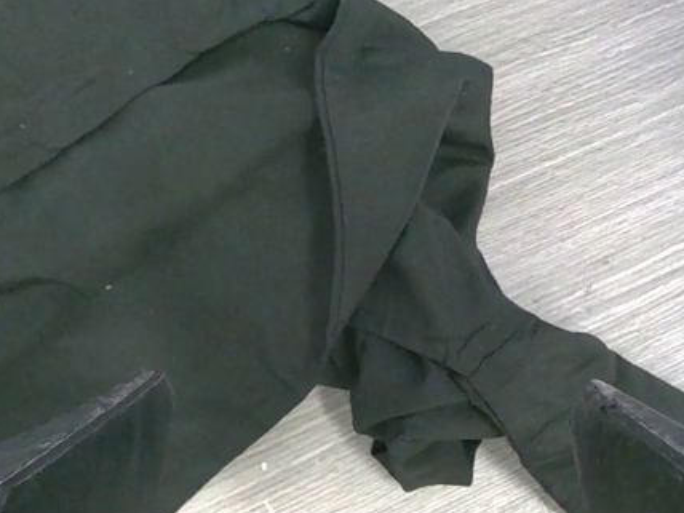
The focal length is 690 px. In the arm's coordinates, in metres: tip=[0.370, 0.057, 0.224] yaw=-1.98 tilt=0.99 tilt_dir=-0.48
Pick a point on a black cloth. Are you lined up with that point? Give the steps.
Black cloth: at (91, 170)
Where the gripper would land, going straight down: (330, 392)
Error right in the image ≈ -0.108 m
Error up in the image ≈ 0.098 m
Image right, in the arm's axes = (cos(yaw), sin(yaw)) = (cos(-1.98), sin(-1.98)) = (-0.398, -0.917)
Image up, in the arm's axes = (-sin(yaw), cos(yaw)) = (0.917, -0.398)
Move = error right · image right + error up · image up = -0.108 · (-0.398, -0.917) + 0.098 · (0.917, -0.398) = (0.133, 0.060) m
New position = tip + move = (0.370, 0.057) + (0.133, 0.060) = (0.503, 0.117) m
Distance to move = √(0.133² + 0.060²) = 0.146 m
Lined up (within 0.02 m)? 0.146 ≥ 0.02, so no
